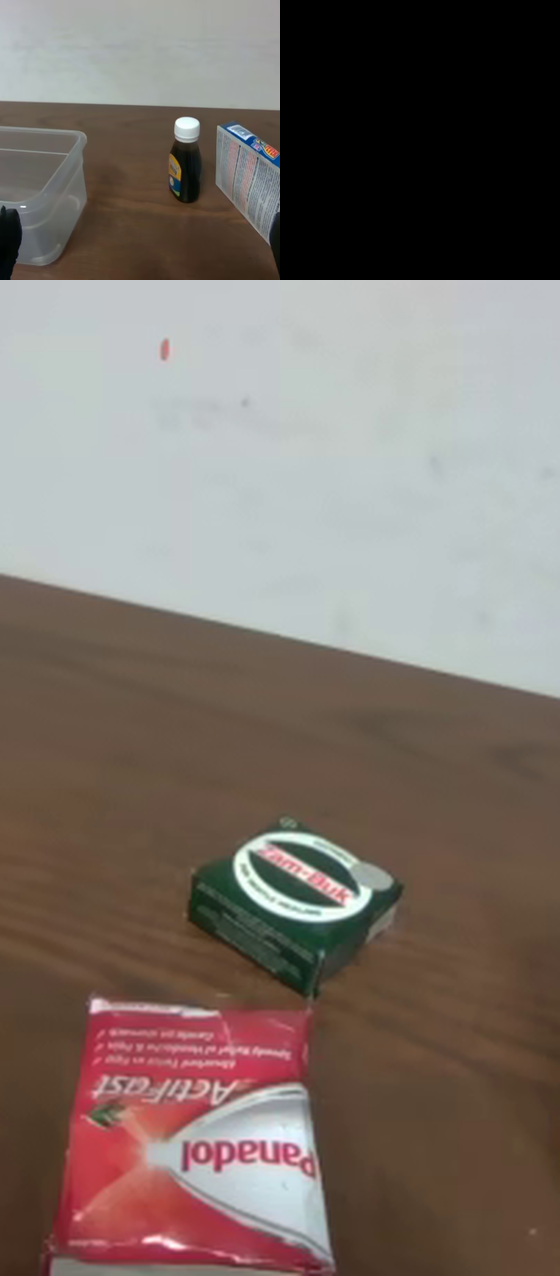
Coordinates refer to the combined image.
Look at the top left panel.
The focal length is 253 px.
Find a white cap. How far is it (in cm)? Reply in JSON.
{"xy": [187, 129], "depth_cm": 29.0}
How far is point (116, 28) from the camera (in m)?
0.544
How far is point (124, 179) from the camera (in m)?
0.383
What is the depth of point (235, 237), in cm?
28.8
